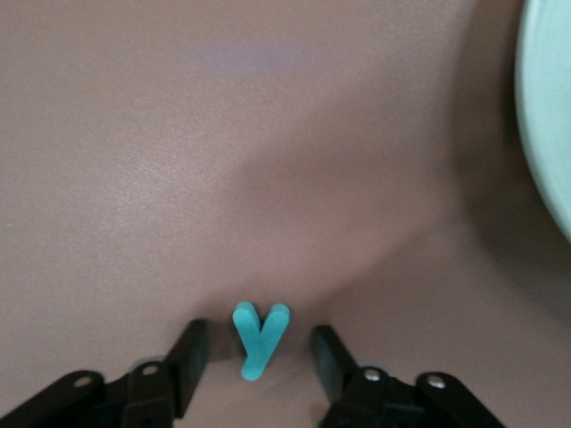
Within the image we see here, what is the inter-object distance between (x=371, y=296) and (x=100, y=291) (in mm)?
120

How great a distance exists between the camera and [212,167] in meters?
0.14

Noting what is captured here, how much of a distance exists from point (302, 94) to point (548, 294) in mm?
131

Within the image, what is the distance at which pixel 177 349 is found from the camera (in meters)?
0.13

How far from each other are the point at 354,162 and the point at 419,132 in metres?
0.03

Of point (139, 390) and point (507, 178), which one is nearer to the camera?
point (139, 390)

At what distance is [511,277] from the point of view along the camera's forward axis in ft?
0.47

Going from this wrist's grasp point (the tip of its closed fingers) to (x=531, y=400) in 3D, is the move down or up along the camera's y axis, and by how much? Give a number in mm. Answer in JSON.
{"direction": "down", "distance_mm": 21}

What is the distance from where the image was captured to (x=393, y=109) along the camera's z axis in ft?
0.45

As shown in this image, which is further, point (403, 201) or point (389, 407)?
point (403, 201)

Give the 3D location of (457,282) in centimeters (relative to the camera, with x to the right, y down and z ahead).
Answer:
(7.1, 2.8, 14.4)

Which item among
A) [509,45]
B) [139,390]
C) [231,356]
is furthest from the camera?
[231,356]

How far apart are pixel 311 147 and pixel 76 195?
104 mm

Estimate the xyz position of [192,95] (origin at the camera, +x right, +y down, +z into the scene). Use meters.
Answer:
(-0.039, -0.049, 0.141)

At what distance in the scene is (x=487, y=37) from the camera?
130 mm

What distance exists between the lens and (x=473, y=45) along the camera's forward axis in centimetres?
13.1

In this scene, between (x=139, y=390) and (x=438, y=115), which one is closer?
(x=139, y=390)

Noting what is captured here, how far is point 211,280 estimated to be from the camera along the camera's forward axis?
150mm

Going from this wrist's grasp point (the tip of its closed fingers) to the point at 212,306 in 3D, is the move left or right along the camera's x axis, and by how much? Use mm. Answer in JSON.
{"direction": "left", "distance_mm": 22}

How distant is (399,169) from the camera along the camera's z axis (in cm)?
13.9

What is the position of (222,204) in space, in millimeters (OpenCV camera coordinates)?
(-27, -5, 146)

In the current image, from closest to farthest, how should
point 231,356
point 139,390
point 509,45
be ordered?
1. point 139,390
2. point 509,45
3. point 231,356

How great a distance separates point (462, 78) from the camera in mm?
133

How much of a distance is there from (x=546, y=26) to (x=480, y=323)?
113 mm

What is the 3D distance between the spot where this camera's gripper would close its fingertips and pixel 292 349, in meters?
0.02

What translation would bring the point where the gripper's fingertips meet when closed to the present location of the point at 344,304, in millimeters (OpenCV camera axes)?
(35, -21, -15)

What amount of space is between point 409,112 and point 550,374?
127 mm
